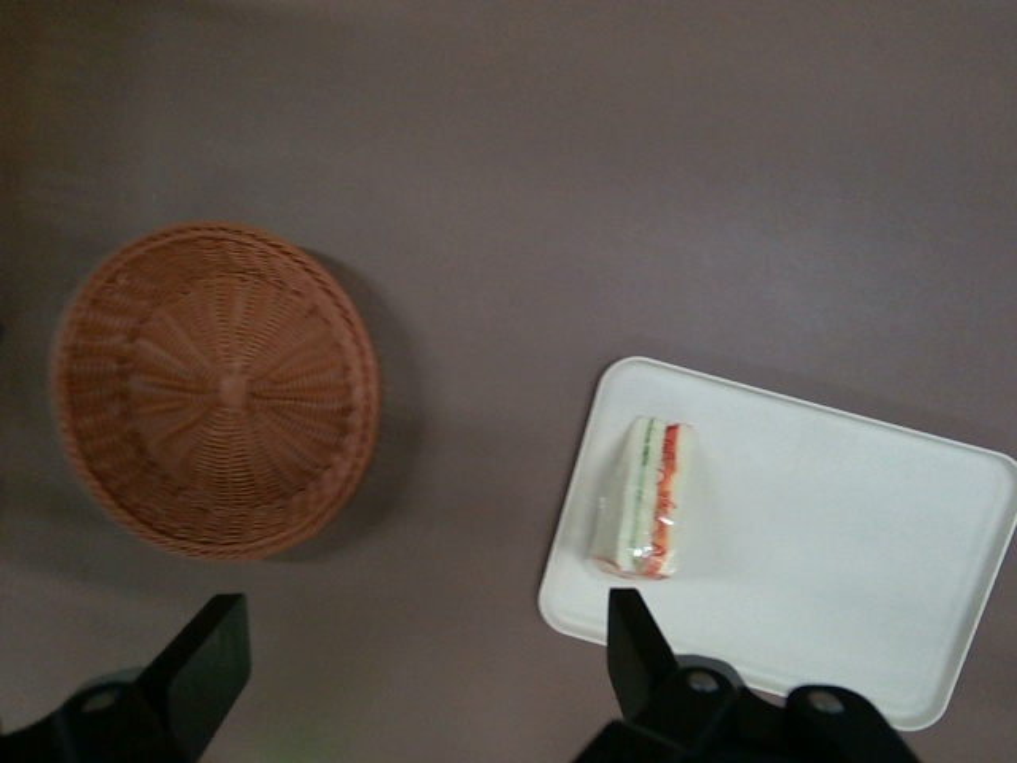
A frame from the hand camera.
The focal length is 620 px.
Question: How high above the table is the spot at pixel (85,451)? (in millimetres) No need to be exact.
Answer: 50 mm.

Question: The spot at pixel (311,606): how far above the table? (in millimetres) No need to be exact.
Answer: 0 mm.

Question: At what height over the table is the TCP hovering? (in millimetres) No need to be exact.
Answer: 399 mm.

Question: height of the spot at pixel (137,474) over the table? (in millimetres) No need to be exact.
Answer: 27 mm.

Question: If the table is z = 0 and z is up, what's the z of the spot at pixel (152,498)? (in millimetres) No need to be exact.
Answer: 31 mm.

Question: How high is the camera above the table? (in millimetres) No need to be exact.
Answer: 556 mm.

